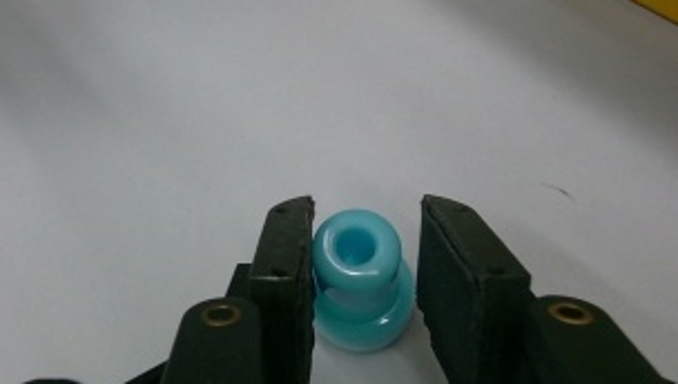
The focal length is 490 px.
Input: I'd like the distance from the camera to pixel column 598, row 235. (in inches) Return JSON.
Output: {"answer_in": 5.0}
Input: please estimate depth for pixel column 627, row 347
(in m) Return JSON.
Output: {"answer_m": 0.061}
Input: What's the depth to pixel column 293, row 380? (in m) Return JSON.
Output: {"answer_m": 0.075}
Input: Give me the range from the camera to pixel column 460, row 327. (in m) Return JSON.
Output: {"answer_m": 0.077}
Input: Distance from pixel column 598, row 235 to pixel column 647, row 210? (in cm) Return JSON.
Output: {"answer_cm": 1.5}
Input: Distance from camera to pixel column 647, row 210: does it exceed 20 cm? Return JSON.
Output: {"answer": false}
